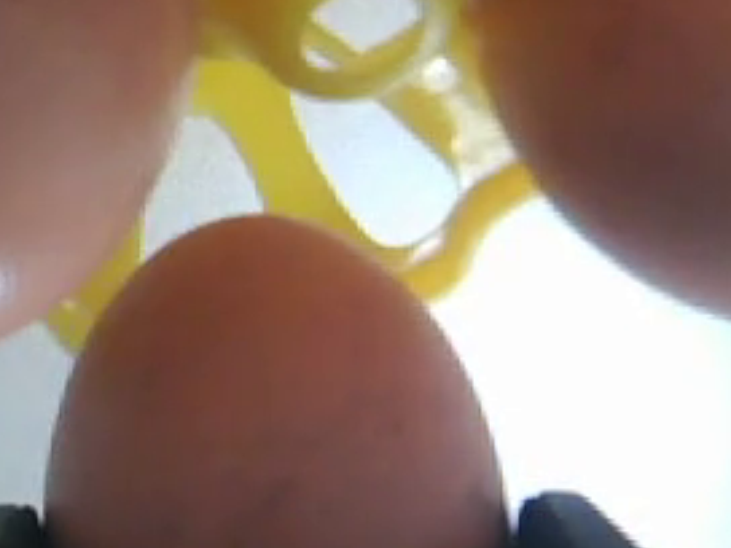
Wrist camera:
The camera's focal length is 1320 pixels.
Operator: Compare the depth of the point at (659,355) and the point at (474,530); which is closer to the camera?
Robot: The point at (474,530).
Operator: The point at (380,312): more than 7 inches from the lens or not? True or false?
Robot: False.
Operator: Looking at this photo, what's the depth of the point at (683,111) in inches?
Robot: 3.9 inches.
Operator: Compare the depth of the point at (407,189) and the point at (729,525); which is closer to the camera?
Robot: The point at (407,189).
